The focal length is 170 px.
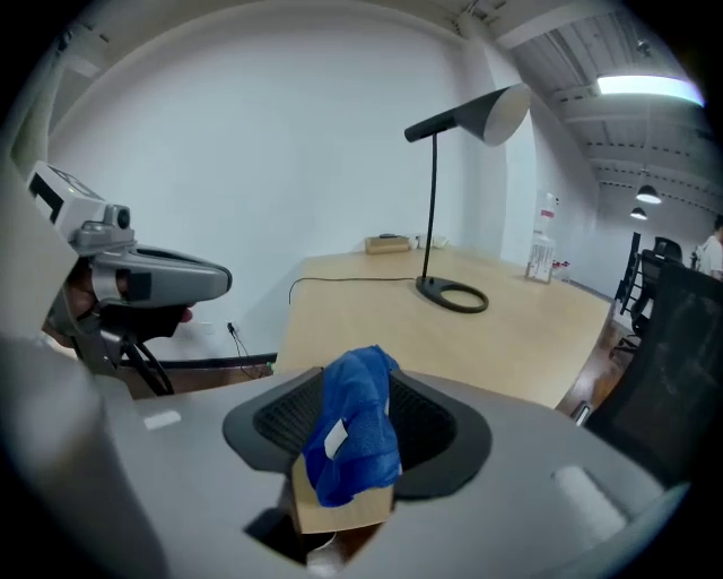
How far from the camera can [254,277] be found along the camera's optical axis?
96.5cm

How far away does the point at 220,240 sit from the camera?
0.839 m

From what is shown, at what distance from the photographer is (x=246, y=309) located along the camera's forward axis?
40.18 inches

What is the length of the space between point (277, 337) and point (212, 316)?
1.610 ft

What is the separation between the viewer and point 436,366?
0.223 m

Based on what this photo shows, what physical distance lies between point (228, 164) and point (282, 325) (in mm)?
1063

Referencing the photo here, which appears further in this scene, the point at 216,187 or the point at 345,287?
the point at 216,187

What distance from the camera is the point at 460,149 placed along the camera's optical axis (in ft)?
3.061

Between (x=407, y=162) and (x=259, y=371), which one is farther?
(x=259, y=371)

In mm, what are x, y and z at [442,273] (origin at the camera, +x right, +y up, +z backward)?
(309, 52, -592)

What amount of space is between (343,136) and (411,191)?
1.740 ft

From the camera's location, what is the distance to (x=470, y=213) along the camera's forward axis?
112.6cm

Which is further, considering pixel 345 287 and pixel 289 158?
pixel 289 158

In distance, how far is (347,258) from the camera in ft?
2.931

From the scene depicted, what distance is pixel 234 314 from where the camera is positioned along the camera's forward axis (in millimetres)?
1013

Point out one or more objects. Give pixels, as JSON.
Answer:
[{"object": "cloth", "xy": [355, 425]}]

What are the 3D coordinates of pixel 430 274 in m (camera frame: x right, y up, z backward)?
(0.260, 0.047, -0.585)

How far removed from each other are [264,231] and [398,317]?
2.971 feet
